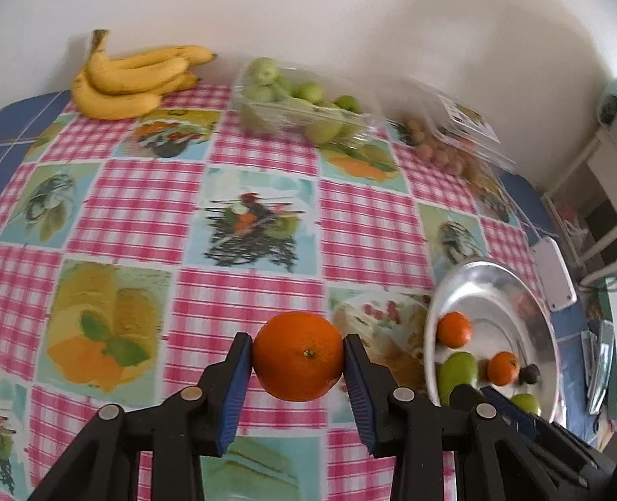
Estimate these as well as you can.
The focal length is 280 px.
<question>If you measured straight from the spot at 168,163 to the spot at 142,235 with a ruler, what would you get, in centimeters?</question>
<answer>9.3 cm</answer>
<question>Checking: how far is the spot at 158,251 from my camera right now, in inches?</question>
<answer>8.5 in</answer>
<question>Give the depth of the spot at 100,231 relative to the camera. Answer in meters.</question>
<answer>0.209 m</answer>
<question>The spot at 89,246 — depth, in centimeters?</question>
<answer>19.9 cm</answer>
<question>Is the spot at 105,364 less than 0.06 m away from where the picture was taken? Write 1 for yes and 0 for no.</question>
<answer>0</answer>
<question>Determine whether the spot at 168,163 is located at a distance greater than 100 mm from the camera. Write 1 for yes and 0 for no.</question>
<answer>1</answer>
